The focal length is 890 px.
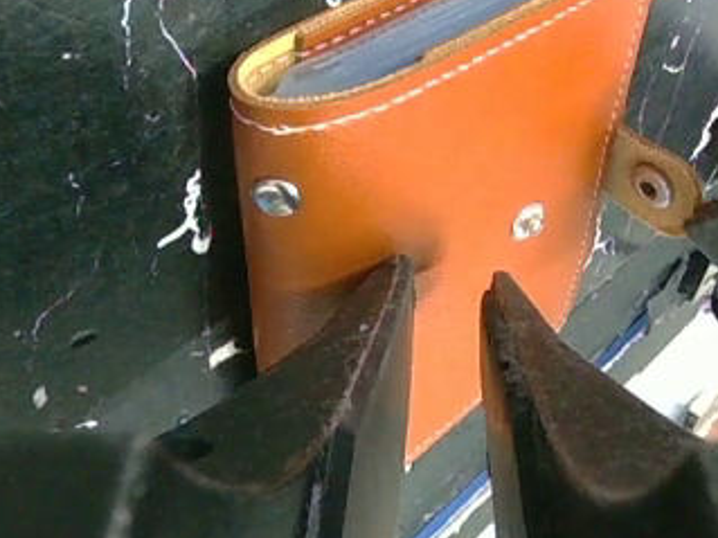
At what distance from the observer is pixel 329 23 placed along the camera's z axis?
0.385 ft

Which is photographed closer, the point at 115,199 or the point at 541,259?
the point at 115,199

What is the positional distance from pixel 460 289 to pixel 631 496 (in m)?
0.122

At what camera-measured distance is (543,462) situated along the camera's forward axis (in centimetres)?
7.3

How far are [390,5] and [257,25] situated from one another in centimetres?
2.1

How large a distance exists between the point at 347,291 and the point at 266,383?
0.144 ft

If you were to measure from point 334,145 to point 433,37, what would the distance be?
2.6cm

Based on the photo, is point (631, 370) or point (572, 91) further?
point (631, 370)

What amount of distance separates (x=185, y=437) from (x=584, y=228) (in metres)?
0.126

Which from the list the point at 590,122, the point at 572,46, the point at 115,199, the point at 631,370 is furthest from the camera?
the point at 631,370

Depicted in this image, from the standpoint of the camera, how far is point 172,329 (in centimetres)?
13.9

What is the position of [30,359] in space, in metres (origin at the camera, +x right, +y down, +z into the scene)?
(-0.042, 0.011, 0.121)

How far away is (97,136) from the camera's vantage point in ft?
0.347

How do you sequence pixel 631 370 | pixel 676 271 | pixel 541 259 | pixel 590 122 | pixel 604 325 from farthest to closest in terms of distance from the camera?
1. pixel 631 370
2. pixel 676 271
3. pixel 604 325
4. pixel 541 259
5. pixel 590 122

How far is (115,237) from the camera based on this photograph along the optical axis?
0.118 meters

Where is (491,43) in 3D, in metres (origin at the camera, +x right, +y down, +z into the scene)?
(0.018, -0.031, 0.119)

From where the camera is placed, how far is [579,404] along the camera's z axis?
0.088 m

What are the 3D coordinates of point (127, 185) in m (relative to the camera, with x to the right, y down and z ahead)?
(-0.029, -0.011, 0.114)

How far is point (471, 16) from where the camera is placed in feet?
0.426

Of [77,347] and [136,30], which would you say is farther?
[77,347]

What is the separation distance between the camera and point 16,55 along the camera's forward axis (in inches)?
3.61

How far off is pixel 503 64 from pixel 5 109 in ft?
0.214

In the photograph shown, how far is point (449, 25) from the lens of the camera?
0.419ft
